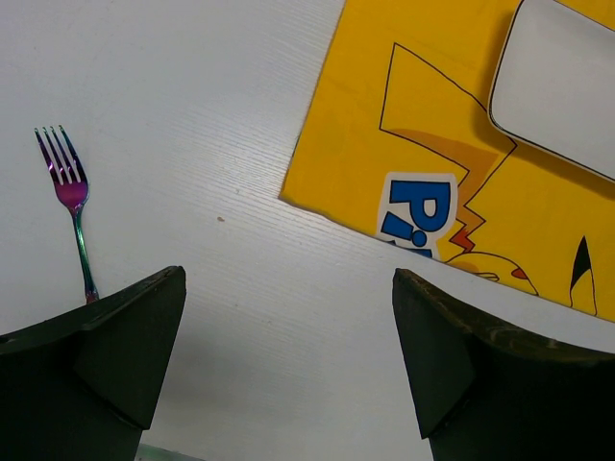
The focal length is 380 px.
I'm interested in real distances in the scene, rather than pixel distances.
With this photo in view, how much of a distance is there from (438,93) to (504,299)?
0.225 m

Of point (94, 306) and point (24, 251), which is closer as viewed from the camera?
point (94, 306)

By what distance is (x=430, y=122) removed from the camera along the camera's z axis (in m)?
0.382

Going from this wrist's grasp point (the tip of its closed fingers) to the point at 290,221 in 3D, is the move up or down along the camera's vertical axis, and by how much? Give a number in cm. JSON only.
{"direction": "up", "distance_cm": 2.9}

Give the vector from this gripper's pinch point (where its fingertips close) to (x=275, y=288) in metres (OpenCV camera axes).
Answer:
(-0.018, 0.034, 0.202)

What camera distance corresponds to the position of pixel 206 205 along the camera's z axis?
13.49 inches

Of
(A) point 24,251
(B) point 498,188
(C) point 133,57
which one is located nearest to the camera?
(A) point 24,251

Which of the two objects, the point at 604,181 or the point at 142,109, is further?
the point at 604,181

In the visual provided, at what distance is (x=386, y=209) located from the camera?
372 millimetres

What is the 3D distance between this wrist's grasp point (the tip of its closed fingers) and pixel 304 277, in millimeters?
208

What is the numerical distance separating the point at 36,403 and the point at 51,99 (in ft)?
1.110

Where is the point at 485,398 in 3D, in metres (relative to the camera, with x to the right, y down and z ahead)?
(0.036, 0.032, 0.074)

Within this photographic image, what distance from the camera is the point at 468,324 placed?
0.291 feet

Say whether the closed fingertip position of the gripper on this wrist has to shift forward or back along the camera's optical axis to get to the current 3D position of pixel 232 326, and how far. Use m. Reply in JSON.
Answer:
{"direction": "forward", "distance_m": 0.194}

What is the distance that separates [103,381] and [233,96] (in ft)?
1.009

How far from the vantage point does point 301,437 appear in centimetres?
35.1

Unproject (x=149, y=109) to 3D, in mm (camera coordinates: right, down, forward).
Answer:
(-135, -112, 337)

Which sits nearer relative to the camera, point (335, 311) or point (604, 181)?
point (335, 311)

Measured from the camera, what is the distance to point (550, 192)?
0.407m

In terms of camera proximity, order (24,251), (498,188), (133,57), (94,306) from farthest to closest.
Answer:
(498,188)
(133,57)
(24,251)
(94,306)

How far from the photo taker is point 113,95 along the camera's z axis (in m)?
0.332

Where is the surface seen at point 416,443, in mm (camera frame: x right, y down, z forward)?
(115, 208, 371)

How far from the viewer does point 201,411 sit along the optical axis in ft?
1.101

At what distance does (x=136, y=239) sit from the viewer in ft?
1.086

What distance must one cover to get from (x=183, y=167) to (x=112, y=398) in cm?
27.2

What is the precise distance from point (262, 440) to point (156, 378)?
264 millimetres

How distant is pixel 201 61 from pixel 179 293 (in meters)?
0.274
